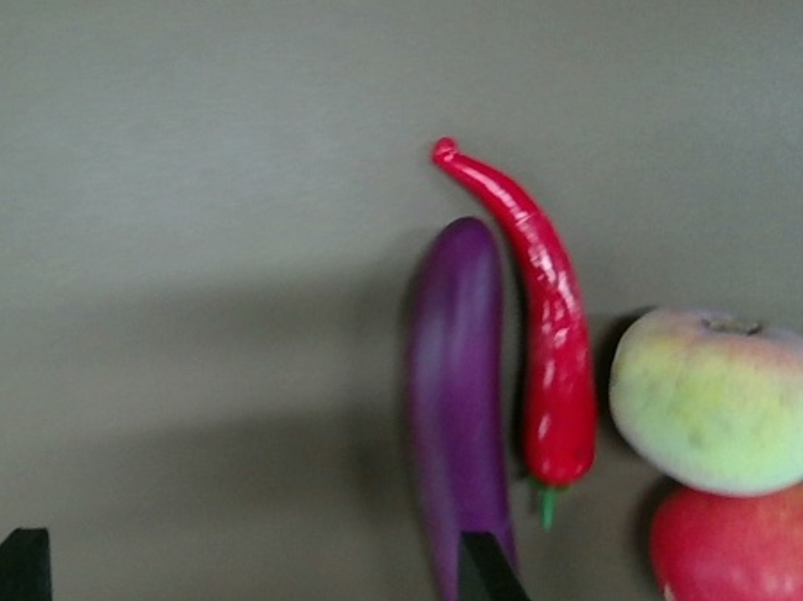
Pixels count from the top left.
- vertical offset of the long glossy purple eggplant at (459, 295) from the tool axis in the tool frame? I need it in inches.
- Up 1.9 in.
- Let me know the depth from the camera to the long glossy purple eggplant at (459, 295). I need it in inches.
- 11.2 in.
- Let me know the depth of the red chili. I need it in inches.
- 11.7 in.
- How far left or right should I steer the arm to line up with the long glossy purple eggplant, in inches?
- Right 3.0 in.
